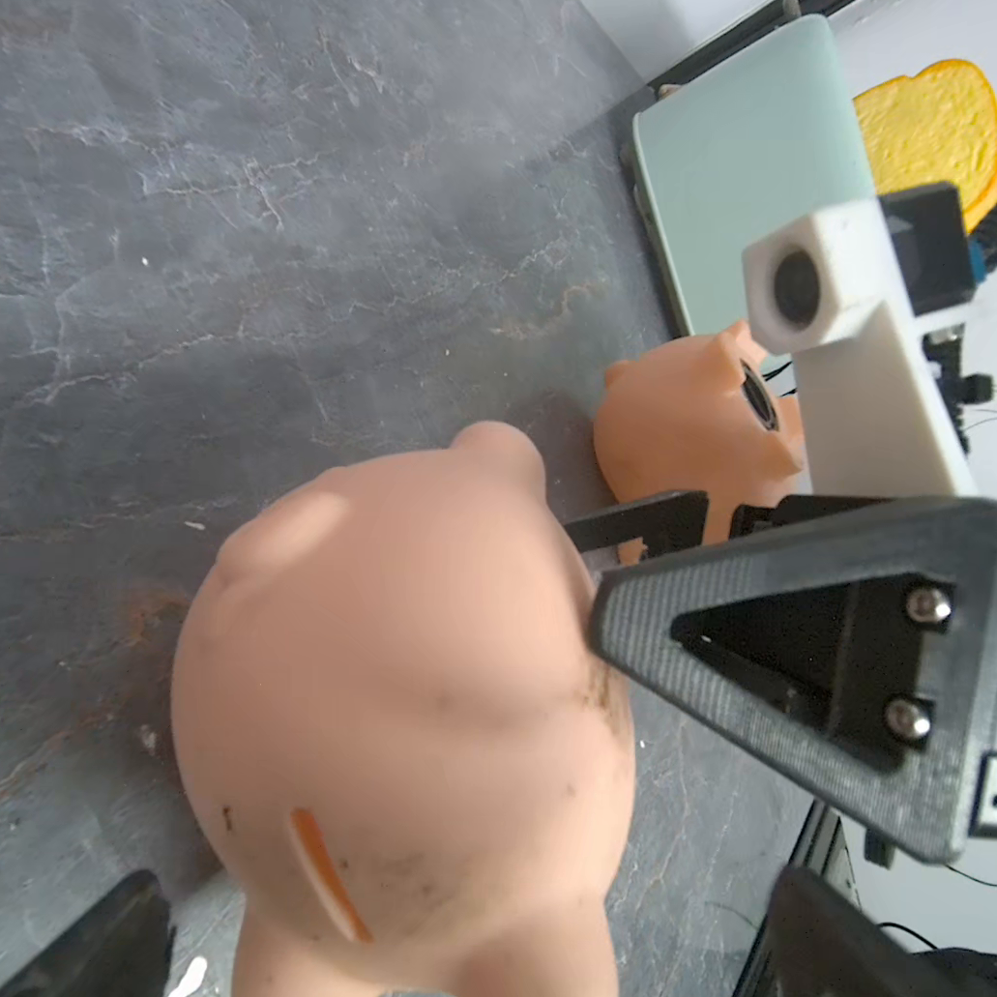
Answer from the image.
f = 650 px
Move the end effector until it points at the peach-tan piggy bank @ (398,711) — how far in each direction, sideways and vertical? Answer in a sentence.

To point right at the peach-tan piggy bank @ (398,711), I need to shift 1.2cm left and 0.9cm up.

How much reach is still needed along the approach axis to get level with the peach-tan piggy bank @ (398,711)? Answer in a sentence.

The approach-axis offset between the TCP and the peach-tan piggy bank @ (398,711) is 2.3cm.

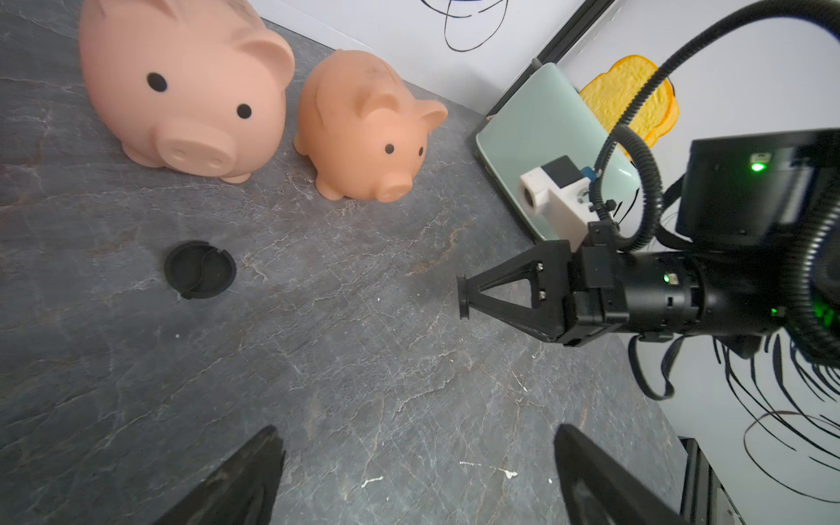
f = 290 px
Move the end effector until it points at the pink pig @ (188,70) — how far in each direction, sideways and vertical? Answer in a sentence.

To point right at the pink pig @ (188,70), I need to shift 11.2cm left and 10.3cm up.

How much reach is still needed along the approach axis to get level with the pink pig @ (188,70)? Answer in a sentence.

The approach-axis offset between the TCP and the pink pig @ (188,70) is 10.7cm.

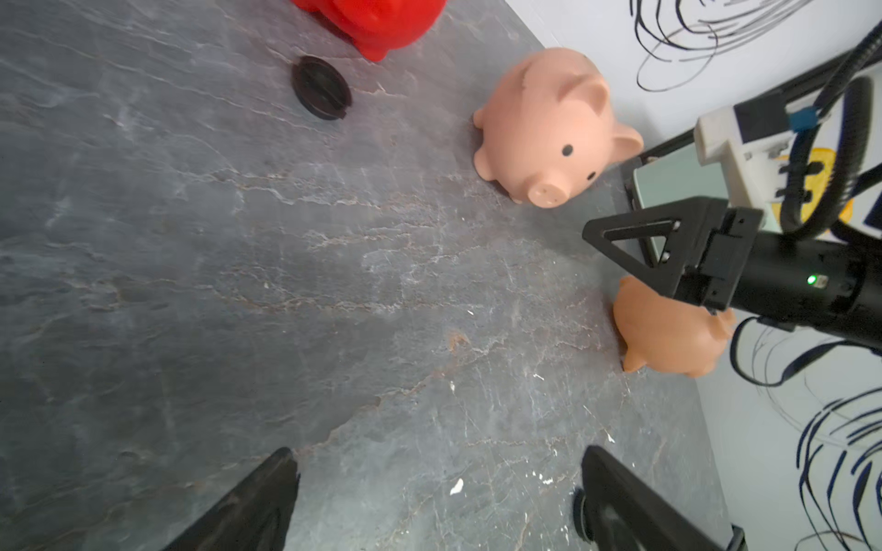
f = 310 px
Move the end effector until it points at the peach-tan piggy bank @ (556,136) — how far in each direction, sideways and vertical? Answer in a sentence.

To point right at the peach-tan piggy bank @ (556,136), I need to shift 8.6cm right and 7.3cm up.

How much reach is still needed along the approach axis to get level with the peach-tan piggy bank @ (556,136)? Answer in a sentence.

The approach-axis offset between the TCP and the peach-tan piggy bank @ (556,136) is 18.0cm.

